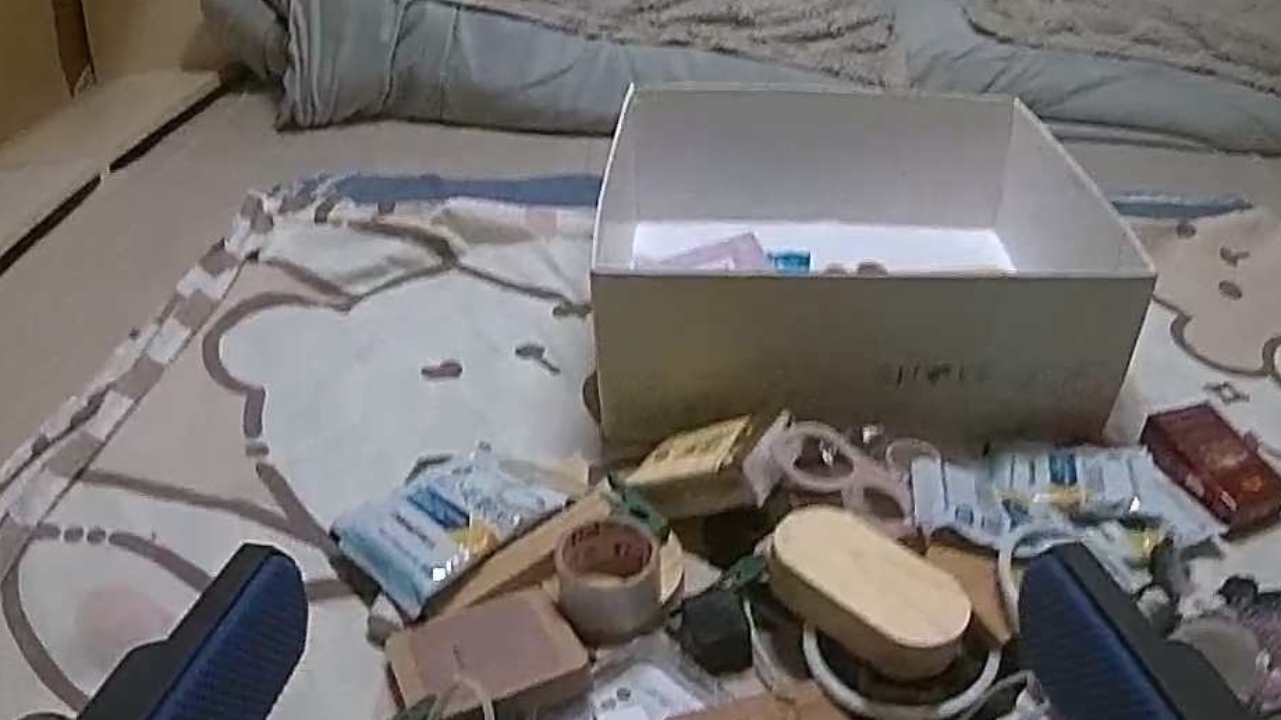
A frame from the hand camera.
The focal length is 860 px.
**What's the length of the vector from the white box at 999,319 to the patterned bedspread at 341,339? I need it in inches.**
Around 16 in.

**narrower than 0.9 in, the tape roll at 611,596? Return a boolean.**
false

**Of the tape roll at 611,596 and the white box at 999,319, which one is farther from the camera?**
Farther: the white box

